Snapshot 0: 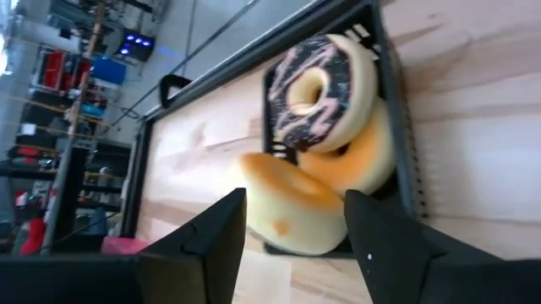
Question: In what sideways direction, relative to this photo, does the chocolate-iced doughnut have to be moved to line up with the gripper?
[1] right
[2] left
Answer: 2

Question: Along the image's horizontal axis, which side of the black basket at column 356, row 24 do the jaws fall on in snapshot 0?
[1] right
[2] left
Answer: 2

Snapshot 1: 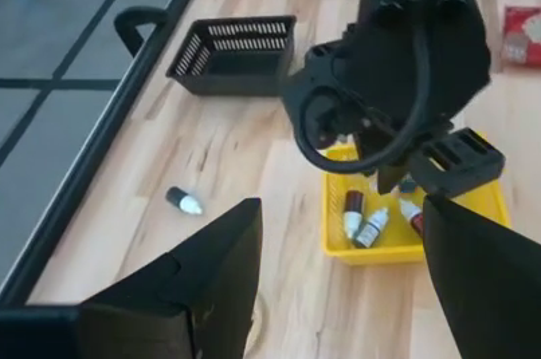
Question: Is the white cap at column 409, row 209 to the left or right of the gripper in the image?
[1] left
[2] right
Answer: 2

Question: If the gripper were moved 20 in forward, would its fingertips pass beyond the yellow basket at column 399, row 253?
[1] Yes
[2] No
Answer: 1

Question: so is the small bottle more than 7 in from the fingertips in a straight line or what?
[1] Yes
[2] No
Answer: 1

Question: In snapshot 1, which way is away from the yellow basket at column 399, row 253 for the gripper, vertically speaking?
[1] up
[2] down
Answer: 1

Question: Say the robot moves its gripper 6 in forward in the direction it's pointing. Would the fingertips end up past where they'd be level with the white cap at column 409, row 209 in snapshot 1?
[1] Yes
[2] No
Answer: 2

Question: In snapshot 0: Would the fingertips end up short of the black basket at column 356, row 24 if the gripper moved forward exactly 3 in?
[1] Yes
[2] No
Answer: 1

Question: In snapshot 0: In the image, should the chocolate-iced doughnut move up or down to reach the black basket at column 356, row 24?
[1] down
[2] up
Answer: 2

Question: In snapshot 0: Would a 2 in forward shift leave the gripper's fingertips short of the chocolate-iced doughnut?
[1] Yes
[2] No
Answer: 1

